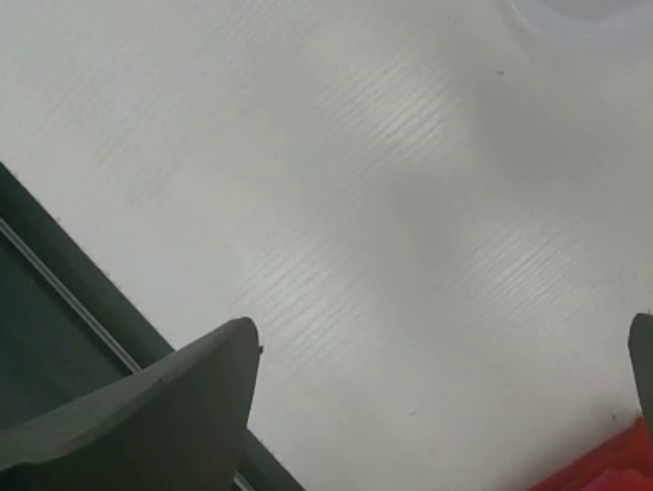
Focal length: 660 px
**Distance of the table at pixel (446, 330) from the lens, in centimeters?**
37.1

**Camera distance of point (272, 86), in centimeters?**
37.0

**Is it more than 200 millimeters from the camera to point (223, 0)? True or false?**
true

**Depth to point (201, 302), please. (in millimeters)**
395

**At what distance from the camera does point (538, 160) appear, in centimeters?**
34.9

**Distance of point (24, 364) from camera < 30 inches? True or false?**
true

